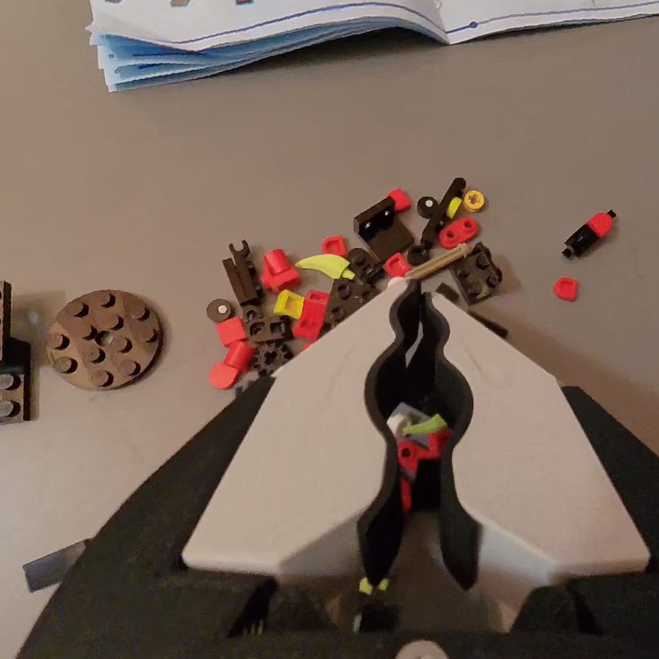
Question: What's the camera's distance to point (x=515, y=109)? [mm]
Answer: 192 millimeters or so.

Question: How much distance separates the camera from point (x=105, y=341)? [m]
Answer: The camera is 0.173 meters from point (x=105, y=341).

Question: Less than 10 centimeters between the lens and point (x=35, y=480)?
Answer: nope

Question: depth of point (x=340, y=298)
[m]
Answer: I'd say 0.166 meters.

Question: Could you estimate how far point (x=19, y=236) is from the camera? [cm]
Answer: I'd say 18.5 centimeters.

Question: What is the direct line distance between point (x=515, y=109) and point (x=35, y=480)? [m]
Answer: Just about 0.211 meters.

